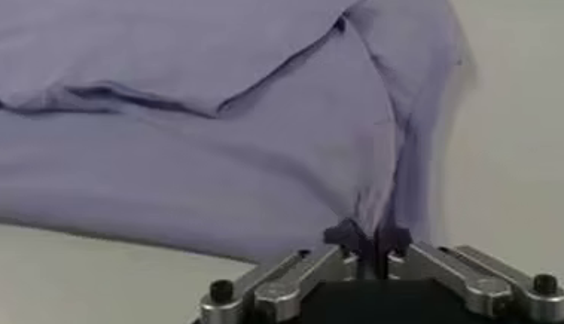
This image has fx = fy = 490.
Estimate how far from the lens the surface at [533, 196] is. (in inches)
9.6 in
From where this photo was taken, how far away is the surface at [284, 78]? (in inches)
12.6 in
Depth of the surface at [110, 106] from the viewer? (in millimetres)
325 mm
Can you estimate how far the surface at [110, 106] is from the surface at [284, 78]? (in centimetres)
11.0 cm
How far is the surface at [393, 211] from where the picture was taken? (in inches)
10.2 in
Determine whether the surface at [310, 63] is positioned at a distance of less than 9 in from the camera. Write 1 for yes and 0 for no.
0
